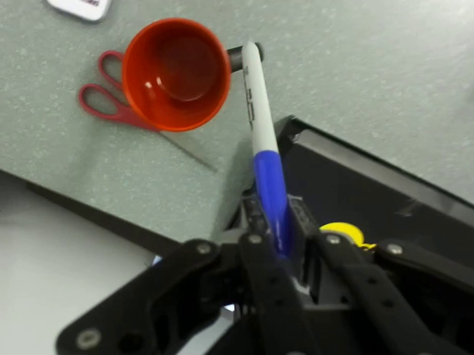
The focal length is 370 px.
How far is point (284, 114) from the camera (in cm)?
38.2
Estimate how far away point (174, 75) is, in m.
0.362
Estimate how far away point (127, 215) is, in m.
0.442
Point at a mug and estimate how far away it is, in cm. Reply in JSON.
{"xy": [138, 66], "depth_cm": 32.3}
